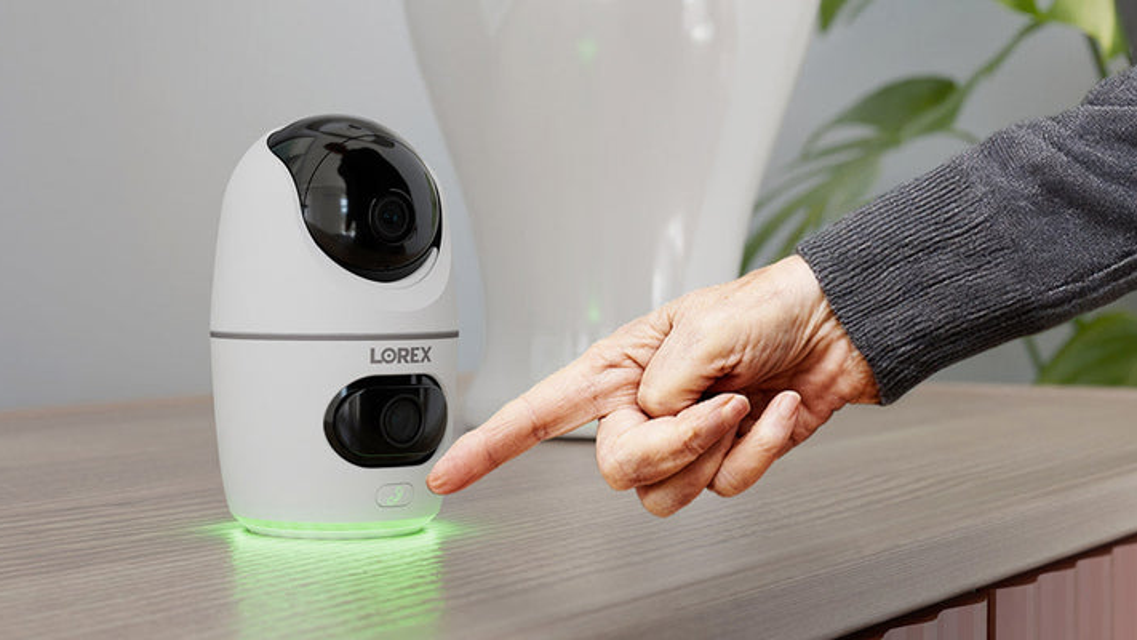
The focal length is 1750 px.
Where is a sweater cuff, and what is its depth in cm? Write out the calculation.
Pixel: (910, 277)
Edges: (904, 392), (920, 178)
Span in the image = sqrt((920 - 904)^2 + (392 - 178)^2) = 215 px
Real span ≈ 7.3 cm
Depth = focal length * real span / span in the image = 1750 * 7.3 / 215 = 59.4 cm
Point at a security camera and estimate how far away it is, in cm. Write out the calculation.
Pixel: (331, 333)
Edges: (331, 535), (335, 116)
Span in the image = sqrt((335 - 331)^2 + (535 - 116)^2) = 419 px
Real span ≈ 13.4 cm
Depth = focal length * real span / span in the image = 1750 * 13.4 / 419 = 56.0 cm
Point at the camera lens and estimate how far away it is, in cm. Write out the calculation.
Pixel: (387, 421)
Edges: (323, 431), (446, 412)
Span in the image = sqrt((446 - 323)^2 + (431 - 412)^2) = 124 px
Real span ≈ 4.0 cm
Depth = focal length * real span / span in the image = 1750 * 4.0 / 124 = 56.5 cm
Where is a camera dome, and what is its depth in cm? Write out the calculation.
Pixel: (362, 194)
Edges: (298, 120), (421, 264)
Span in the image = sqrt((421 - 298)^2 + (264 - 120)^2) = 189 px
Real span ≈ 6.1 cm
Depth = focal length * real span / span in the image = 1750 * 6.1 / 189 = 56.5 cm
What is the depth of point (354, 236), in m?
0.56
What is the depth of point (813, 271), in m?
0.60
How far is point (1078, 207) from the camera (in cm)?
59.9
